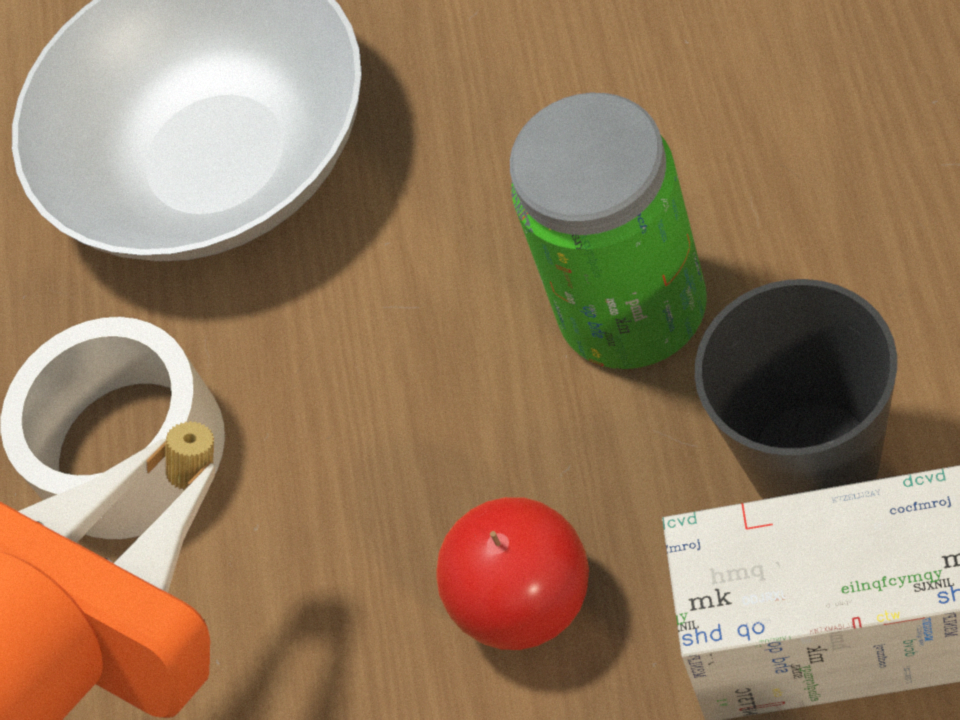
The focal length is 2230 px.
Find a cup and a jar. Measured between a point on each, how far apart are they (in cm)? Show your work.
Cup: pixel (799, 385), depth ~ 102.3 cm
Jar: pixel (608, 229), depth ~ 96.6 cm
Difference in the image plane ~ 11.4 cm
Depth difference = 102.3 - 96.6 = 5.7 cm
Total distance = sqrt(difference in the image plane**2 + depth difference**2) = sqrt(11.4**2 + 5.7**2) = 12.7 cm
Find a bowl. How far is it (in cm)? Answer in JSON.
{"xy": [185, 121], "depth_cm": 120.1}
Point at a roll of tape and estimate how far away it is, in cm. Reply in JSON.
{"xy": [82, 381], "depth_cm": 111.2}
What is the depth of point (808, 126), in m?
1.116
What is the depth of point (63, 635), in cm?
86.3
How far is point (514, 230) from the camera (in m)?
1.124
